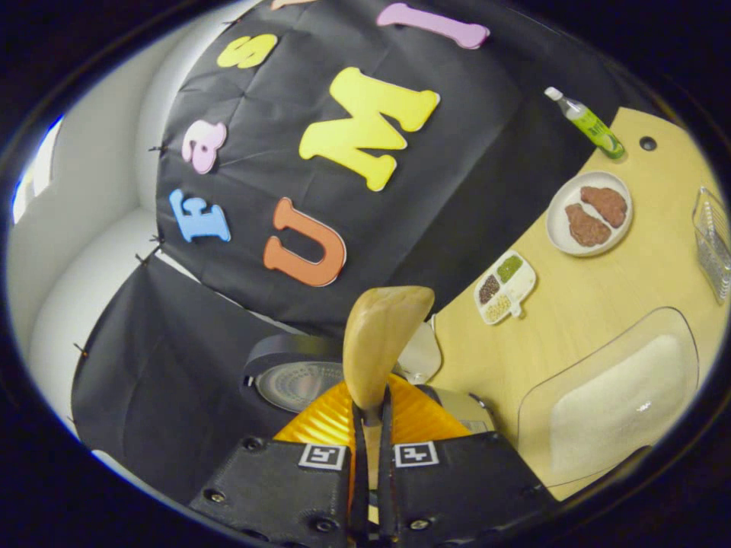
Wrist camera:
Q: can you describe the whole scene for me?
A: this is a fisheye view from a gripper holding a wooden utensil, with small black and white markers on its fingers. on the right is a light wood table with a bottle, a white dish of brown meat-like pieces, a small divided dish and a clear container with something white in it. black fabric with big colorful letters hangs in the background, next to a pale wall.
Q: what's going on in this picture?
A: a robot gripper is holding a wooden utensil over a light wood table set with food and dishes, with a black backdrop covered in colorful letters behind it.
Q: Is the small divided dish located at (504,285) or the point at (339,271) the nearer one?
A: the small divided dish located at (504,285)
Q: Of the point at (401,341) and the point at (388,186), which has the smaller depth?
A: the point at (401,341)
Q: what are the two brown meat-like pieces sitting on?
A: a round white dish
